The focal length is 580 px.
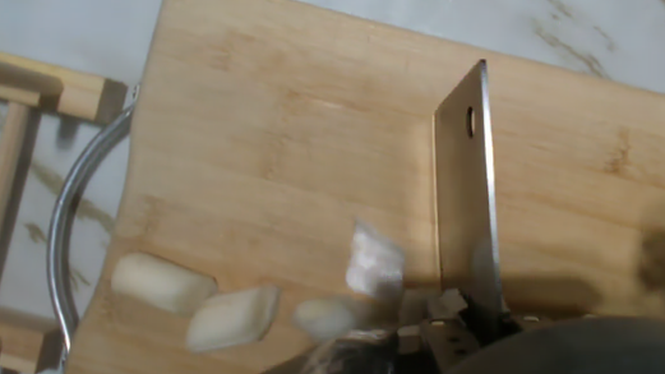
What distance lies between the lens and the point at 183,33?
0.825ft

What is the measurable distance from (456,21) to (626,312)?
0.15 m

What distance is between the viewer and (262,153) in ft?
0.82

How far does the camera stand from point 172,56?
0.25 m

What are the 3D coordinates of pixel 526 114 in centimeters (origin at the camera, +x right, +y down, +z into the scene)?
(8.2, -3.1, 24.1)

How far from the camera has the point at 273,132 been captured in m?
0.25

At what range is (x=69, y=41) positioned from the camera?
275mm

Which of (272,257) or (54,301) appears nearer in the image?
(272,257)

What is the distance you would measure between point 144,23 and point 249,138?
0.08 m

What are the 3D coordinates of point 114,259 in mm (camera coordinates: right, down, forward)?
(-94, 31, 256)

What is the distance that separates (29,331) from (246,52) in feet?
0.50

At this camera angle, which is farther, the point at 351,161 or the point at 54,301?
the point at 54,301

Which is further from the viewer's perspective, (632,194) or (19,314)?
(19,314)

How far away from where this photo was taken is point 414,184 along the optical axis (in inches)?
9.64

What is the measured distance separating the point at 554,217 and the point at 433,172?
5.4 cm

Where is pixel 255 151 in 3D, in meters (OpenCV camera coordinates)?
(-0.033, -0.015, 0.250)

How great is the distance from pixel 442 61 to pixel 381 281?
0.319 ft

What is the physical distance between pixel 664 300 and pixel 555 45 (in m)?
0.12

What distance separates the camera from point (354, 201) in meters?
0.25

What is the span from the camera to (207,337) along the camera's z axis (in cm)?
23.3

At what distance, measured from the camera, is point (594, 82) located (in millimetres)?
238
